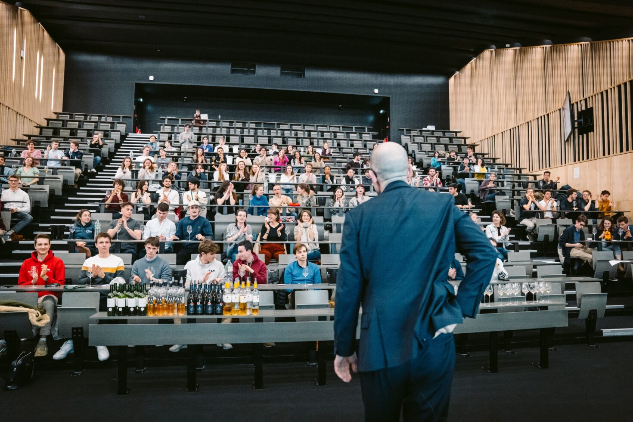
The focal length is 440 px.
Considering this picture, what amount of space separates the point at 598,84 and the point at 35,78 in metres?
13.8

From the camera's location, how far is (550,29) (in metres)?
9.88

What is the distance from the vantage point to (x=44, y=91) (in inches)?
490

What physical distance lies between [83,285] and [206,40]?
10434 mm

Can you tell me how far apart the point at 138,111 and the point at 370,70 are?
26.0ft

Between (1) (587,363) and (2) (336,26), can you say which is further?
(2) (336,26)

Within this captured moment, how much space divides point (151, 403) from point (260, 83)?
1270 centimetres

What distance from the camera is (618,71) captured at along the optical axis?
29.2 ft

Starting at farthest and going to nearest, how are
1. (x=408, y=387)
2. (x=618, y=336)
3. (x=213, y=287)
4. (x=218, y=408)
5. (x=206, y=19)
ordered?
1. (x=206, y=19)
2. (x=618, y=336)
3. (x=213, y=287)
4. (x=218, y=408)
5. (x=408, y=387)

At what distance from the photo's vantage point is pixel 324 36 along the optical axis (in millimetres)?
11922

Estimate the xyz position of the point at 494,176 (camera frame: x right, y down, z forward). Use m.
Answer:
(3.45, -0.66, 8.55)

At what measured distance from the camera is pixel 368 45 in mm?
12516

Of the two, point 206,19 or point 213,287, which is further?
point 206,19

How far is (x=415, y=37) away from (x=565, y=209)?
20.5 ft

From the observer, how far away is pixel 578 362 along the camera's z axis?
3.78 metres

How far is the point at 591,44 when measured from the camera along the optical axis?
980 cm

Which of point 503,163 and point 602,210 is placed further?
point 503,163

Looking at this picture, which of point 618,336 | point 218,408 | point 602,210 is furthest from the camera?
point 602,210

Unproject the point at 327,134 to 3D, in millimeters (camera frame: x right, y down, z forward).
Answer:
(342, -2303, 13250)

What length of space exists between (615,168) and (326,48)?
810 centimetres

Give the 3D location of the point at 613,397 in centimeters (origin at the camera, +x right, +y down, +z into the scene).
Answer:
(203, 127, 301)

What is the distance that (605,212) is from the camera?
7742 millimetres

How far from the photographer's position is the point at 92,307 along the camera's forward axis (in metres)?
3.46
